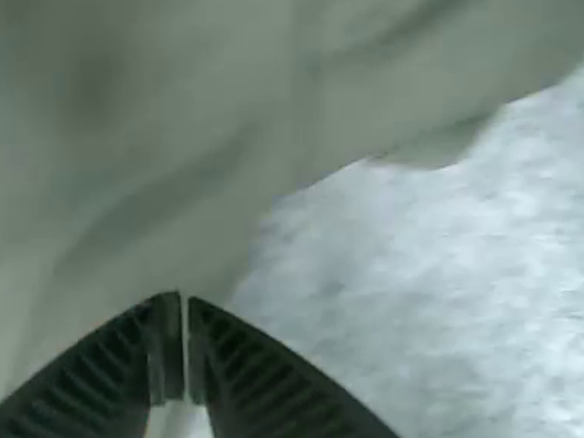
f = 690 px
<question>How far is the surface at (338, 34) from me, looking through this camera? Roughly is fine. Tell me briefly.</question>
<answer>Depth: 17 centimeters.</answer>
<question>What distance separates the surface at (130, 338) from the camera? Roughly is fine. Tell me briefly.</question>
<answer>12 centimeters from the camera.</answer>
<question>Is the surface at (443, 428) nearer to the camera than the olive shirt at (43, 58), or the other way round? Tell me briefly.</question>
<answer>The olive shirt at (43, 58) is nearer the lens.</answer>
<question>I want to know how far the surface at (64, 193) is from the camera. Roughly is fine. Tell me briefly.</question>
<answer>Roughly 18 centimeters.</answer>
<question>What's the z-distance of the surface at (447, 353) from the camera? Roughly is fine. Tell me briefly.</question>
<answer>It's about 22 centimeters away.</answer>
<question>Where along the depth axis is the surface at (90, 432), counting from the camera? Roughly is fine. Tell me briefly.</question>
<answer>About 9 centimeters from the camera.</answer>
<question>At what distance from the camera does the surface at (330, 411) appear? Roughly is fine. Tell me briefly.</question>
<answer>It's roughly 10 centimeters from the lens.</answer>
